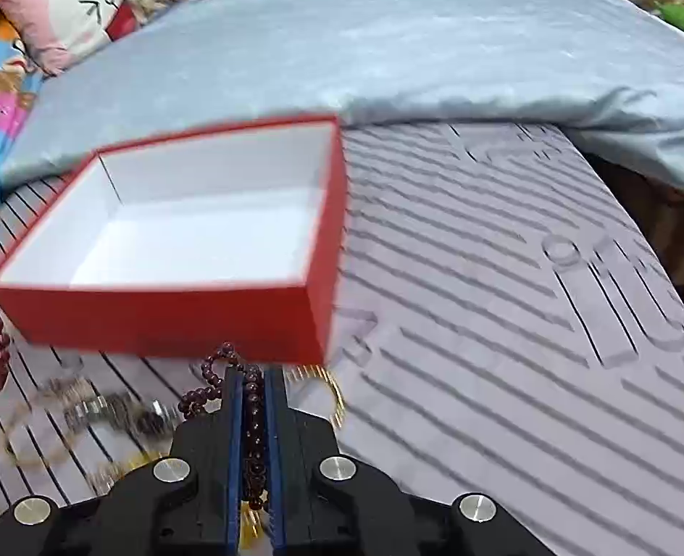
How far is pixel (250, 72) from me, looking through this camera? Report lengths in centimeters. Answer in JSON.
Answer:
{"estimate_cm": 52.3}
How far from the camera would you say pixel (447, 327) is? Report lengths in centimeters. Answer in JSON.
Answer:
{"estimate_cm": 25.6}
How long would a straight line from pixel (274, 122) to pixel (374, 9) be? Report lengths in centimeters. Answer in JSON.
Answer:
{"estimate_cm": 53.7}
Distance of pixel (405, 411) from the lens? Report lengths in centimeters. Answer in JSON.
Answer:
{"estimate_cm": 22.2}
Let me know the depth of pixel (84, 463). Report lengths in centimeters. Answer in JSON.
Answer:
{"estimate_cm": 21.0}
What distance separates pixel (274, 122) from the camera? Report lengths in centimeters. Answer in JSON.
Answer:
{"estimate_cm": 33.7}
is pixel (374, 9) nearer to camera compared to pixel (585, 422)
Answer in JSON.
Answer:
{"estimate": false}
